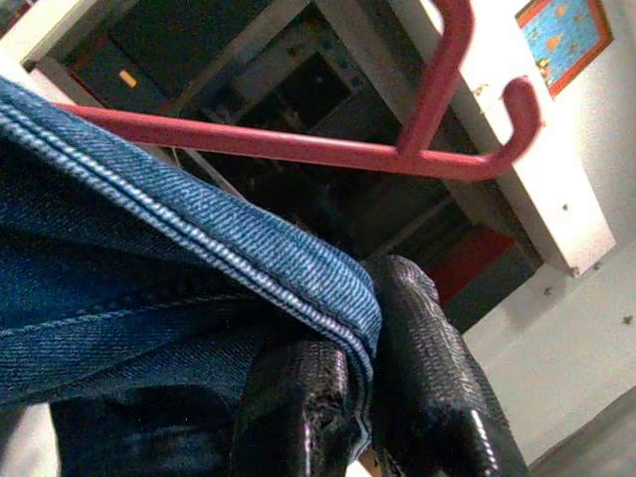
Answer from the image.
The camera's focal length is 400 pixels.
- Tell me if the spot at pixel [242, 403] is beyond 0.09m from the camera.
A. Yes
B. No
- B
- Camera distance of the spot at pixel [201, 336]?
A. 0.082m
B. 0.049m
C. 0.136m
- A
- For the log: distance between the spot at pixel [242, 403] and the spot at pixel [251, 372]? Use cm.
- 0.5cm
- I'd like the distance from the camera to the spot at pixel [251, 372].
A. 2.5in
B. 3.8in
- A
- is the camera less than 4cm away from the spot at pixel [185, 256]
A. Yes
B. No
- B
